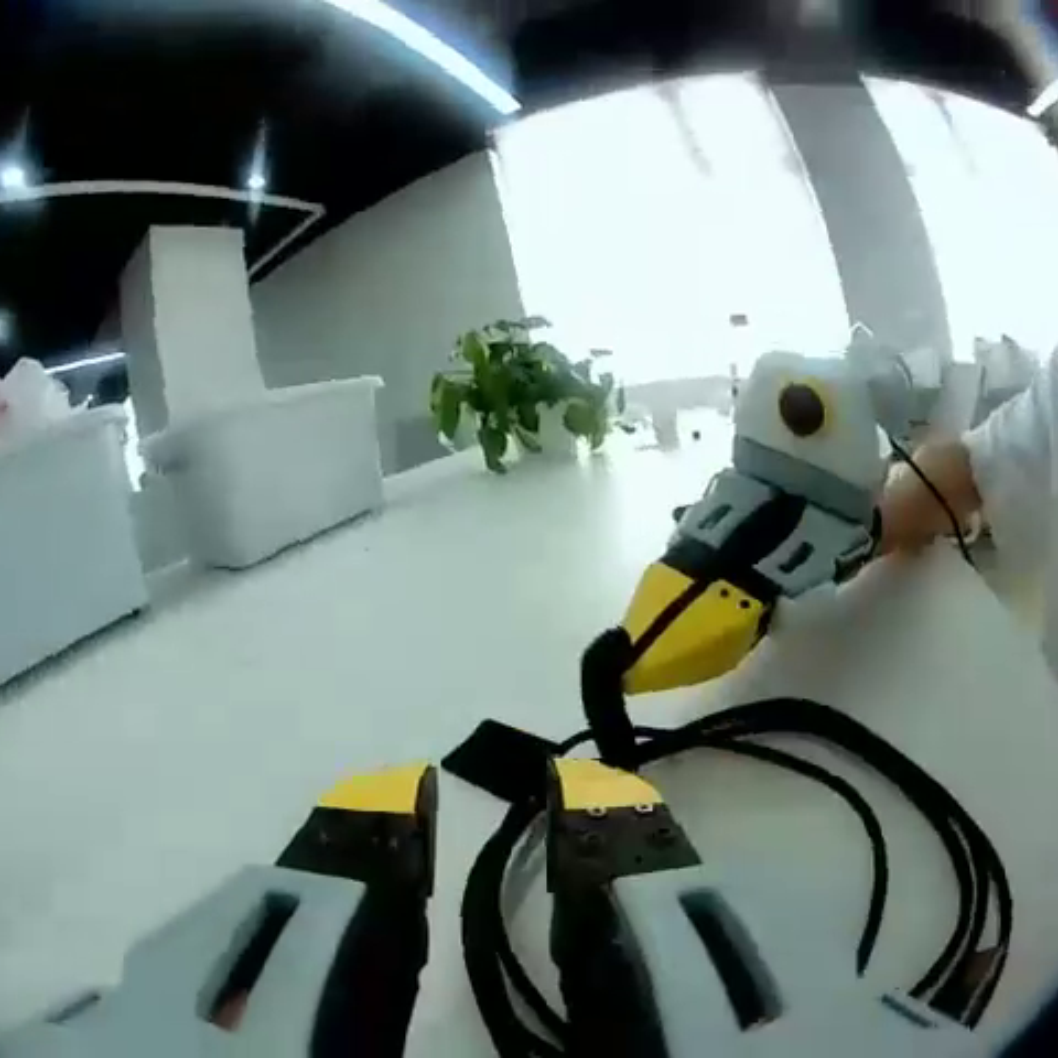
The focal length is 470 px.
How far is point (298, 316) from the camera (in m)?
3.23
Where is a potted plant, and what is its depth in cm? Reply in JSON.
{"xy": [521, 386], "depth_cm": 86.6}
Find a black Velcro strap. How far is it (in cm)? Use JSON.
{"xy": [512, 757], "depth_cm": 18.2}
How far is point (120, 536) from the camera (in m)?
0.45
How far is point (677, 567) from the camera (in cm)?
16.8
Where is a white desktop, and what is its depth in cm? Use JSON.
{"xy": [212, 706], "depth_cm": 26.0}
